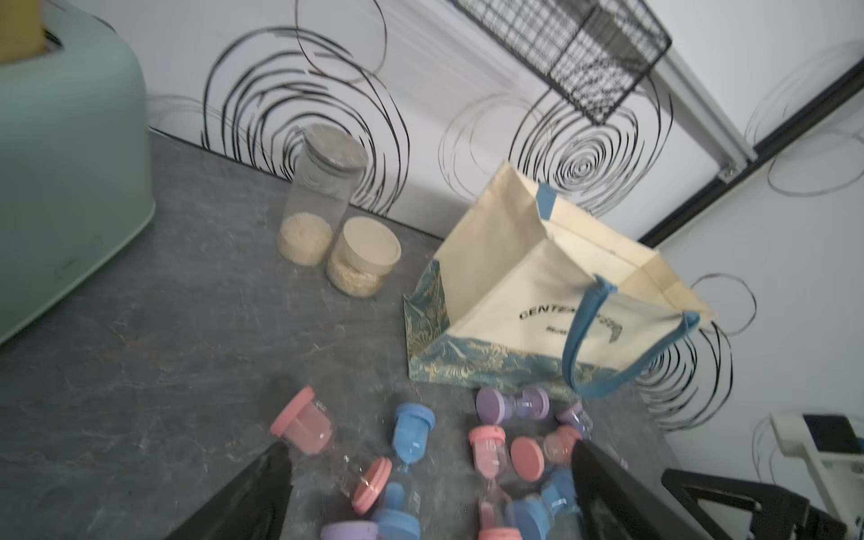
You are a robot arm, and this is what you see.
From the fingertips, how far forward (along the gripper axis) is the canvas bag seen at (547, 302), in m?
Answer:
In the gripper's forward direction, the gap from the tips to the canvas bag seen at (547, 302) measures 0.196 m.
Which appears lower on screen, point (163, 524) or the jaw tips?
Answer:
Point (163, 524) is lower in the picture.
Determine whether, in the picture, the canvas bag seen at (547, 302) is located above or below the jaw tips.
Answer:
The canvas bag seen at (547, 302) appears above the jaw tips in the picture.
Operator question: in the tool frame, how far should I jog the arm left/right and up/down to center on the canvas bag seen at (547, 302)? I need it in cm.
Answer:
To line the gripper up with the canvas bag seen at (547, 302) in its own frame, it should move 11.9 cm to the right and 7.5 cm down.
